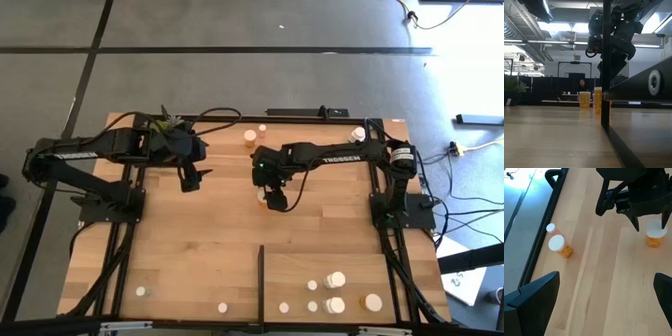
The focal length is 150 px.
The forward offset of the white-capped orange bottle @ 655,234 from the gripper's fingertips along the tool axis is 22.2 cm.
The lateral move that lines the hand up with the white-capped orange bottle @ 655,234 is 12.2 cm to the right.
